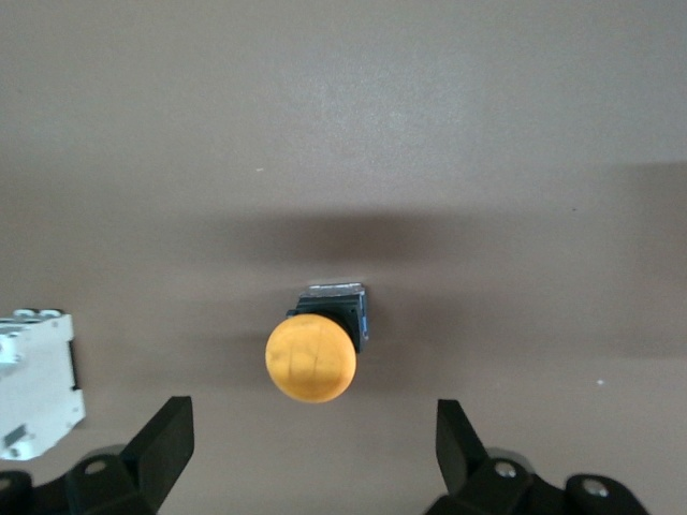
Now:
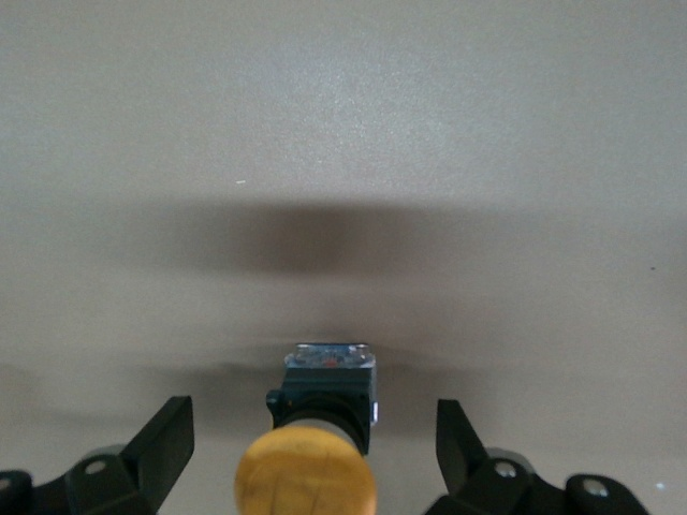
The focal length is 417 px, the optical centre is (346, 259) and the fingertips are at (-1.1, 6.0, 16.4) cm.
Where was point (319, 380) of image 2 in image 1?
[322, 302]
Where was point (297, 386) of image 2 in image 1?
[307, 306]
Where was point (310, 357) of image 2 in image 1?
[318, 292]
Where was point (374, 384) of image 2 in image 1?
[362, 304]
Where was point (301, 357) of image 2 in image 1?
[311, 293]
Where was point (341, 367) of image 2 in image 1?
[339, 295]
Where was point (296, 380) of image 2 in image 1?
[307, 303]
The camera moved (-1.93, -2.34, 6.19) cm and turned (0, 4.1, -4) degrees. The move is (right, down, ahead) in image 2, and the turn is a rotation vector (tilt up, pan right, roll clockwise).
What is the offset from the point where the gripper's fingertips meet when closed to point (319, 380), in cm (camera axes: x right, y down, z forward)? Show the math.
Same point in image 1: (322, 302)
Lens distortion: small
Without the rotation = (322, 302) rotated by (0, -4.1, 4) degrees = (289, 299)
Shift in y = 299 - 380 = -81 px
Pixels from centre = 299 - 259 = 40 px
Depth = (focal length * move down - pixels from centre * move ahead) / shift = (417 * (-2.34) - 40 * 6.19) / (-81) = (-975.78 - 247.6) / (-81) = -1223.38 / (-81) = 15.1 cm
Right of the camera = (x - centre x) * depth / focal length = (319 - 346) * 15.1 / 417 = -1.0 cm
Down from the camera = (y - centre y) * depth / focal length = (380 - 259) * 15.1 / 417 = 4.4 cm
Offset = (right, down, depth) - fingertips = (-1.0, 4.4, 15.1) - (-1.1, 6.0, 16.4) = (0.1, -1.6, -1.3) cm
Between the fingers? maybe
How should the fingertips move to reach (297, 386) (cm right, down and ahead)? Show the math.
Same point in image 1: (307, 306)
Lens distortion: small
Without the rotation = (307, 306) rotated by (0, -4.1, 4) degrees = (273, 303)
Shift in y = 303 - 386 = -83 px
Pixels from centre = 303 - 259 = 44 px
Depth = (focal length * move down - pixels from centre * move ahead) / shift = (417 * (-2.34) - 44 * 6.19) / (-83) = (-975.78 - 272.36) / (-83) = -1248.14 / (-83) = 15.0 cm
Right of the camera = (x - centre x) * depth / focal length = (297 - 346) * 15.0 / 417 = -1.8 cm
Down from the camera = (y - centre y) * depth / focal length = (386 - 259) * 15.0 / 417 = 4.6 cm
Offset = (right, down, depth) - fingertips = (-1.8, 4.6, 15.0) - (-1.1, 6.0, 16.4) = (-0.7, -1.4, -1.4) cm
Between the fingers? maybe
